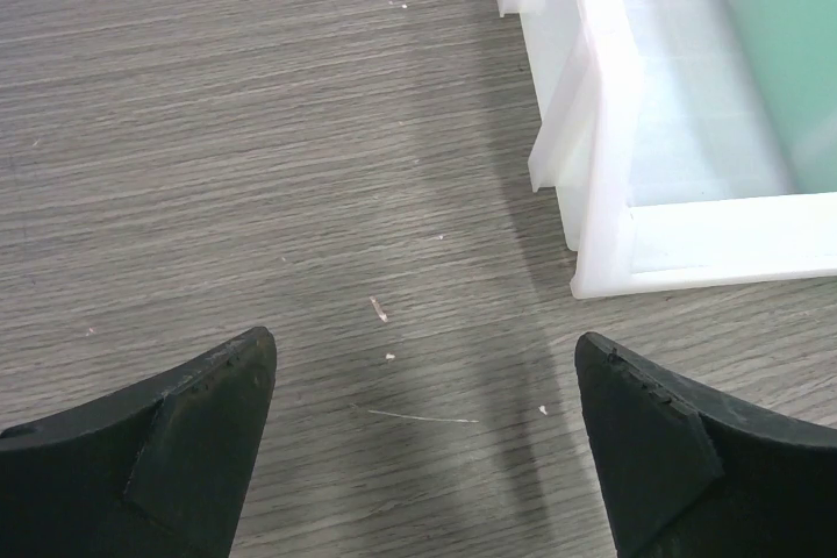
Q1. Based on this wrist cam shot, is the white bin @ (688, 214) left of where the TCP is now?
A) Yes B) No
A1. B)

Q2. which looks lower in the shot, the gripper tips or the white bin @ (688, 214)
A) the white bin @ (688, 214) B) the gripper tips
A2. B)

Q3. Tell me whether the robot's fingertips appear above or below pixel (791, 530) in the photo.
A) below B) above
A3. B)

